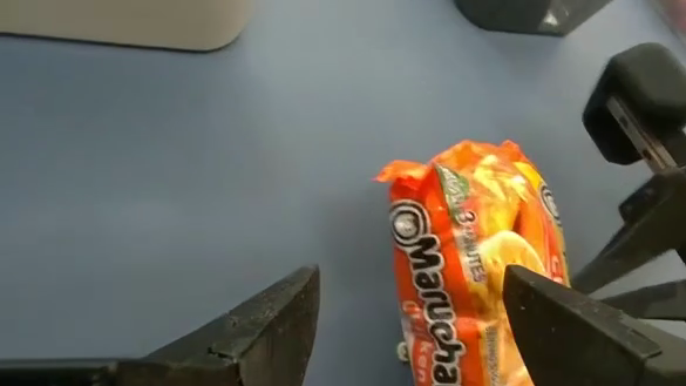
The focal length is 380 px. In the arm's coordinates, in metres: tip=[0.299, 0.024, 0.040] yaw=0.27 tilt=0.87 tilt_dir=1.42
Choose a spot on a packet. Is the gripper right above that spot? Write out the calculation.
Packet: at (476, 282)
Where the gripper would land: (402, 286)
Error right in the image ≈ 0.016 m
Error up in the image ≈ 0.000 m
Image right, in the arm's axes = (cos(yaw), sin(yaw)) = (cos(0.27), sin(0.27)) = (0.964, 0.267)
Image up, in the arm's axes = (-sin(yaw), cos(yaw)) = (-0.267, 0.964)
Move = error right × image right + error up × image up = 0.016 × (0.964, 0.267) + 0.000 × (-0.267, 0.964) = (0.015, 0.004) m
Target = tip + move = (0.299, 0.024) + (0.015, 0.004) = (0.314, 0.028) m
Distance to move = √(0.015² + 0.004²) = 0.016 m
Lined up (within 0.02 m)? 0.016 < 0.02, so yes
